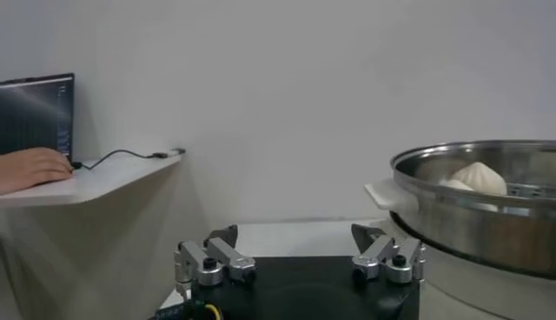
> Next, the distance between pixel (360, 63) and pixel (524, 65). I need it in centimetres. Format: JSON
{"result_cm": 34.7}
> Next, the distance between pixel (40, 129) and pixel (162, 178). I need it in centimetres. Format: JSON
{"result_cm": 33.4}
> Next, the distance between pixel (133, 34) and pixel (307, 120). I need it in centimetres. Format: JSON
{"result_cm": 48.9}
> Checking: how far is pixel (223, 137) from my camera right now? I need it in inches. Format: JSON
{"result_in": 29.0}
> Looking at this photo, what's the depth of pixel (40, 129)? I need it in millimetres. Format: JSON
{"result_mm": 741}
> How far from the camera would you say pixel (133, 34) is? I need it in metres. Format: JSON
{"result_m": 0.711}
